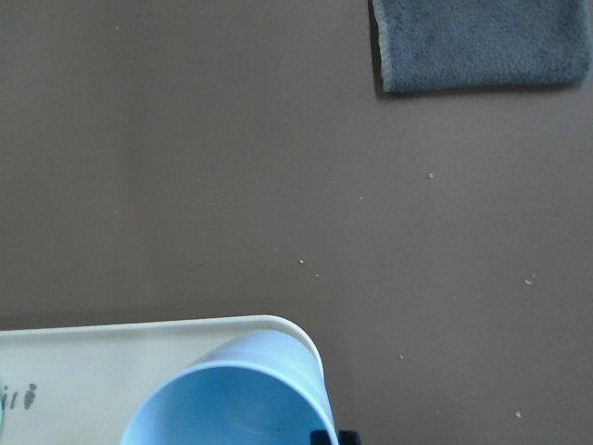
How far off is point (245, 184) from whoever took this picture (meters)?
around 0.276 m
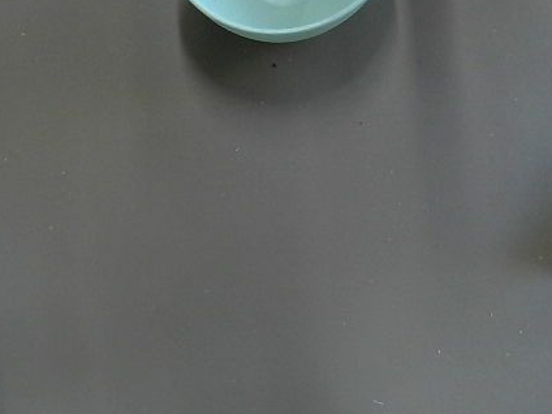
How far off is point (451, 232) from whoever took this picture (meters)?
around 0.363 m
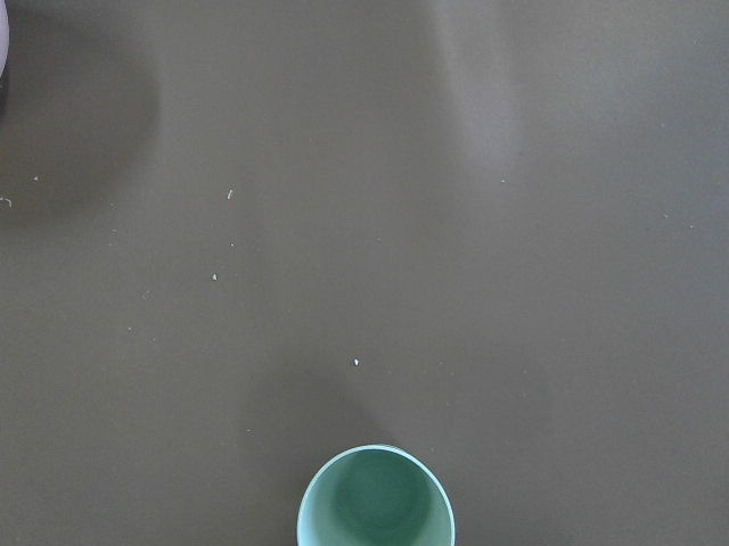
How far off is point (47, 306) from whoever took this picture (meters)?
around 0.371 m
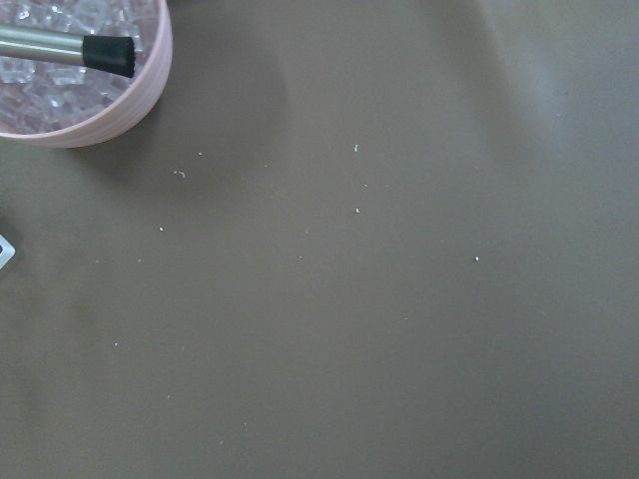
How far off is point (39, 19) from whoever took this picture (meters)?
around 0.408 m
